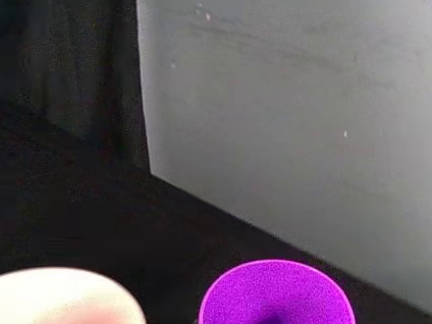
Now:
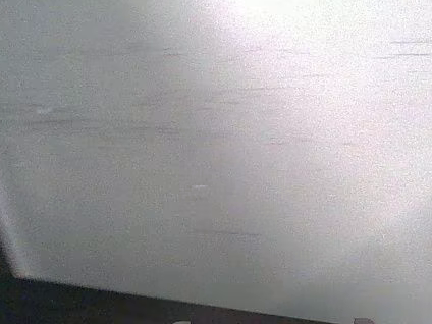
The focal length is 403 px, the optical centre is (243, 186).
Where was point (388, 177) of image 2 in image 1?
out of view
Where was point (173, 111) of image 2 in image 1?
[341, 46]
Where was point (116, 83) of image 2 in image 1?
[289, 2]
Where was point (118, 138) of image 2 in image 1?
[275, 61]
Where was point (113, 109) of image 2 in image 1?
[278, 30]
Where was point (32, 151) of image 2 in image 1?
[187, 55]
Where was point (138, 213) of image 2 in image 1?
[272, 142]
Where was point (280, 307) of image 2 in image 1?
[388, 277]
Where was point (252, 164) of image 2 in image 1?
[410, 125]
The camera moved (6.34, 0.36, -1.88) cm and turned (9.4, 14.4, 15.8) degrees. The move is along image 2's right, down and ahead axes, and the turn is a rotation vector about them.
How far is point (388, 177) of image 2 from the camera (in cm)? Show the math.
Match in image 1: out of view, so can't triangulate
Depth ≈ 64.6 cm
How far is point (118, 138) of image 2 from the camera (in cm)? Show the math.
Match in image 1: (275, 61)
Lens distortion: small
With the camera's turn undone = (275, 61) rotated by (-9.4, -14.4, -15.8) degrees = (149, 138)
Disparity in x = 149 - 118 = 31 px
Pixels from centre = 149 - 243 = -94 px
Depth = (focal length × move right - pixels from centre × move ahead) / disparity = (403 × 6.34 - (-94) × (-1.88)) / 31 = (2555.02 - 176.72) / 31 = 2378.3 / 31 = 76.7 cm
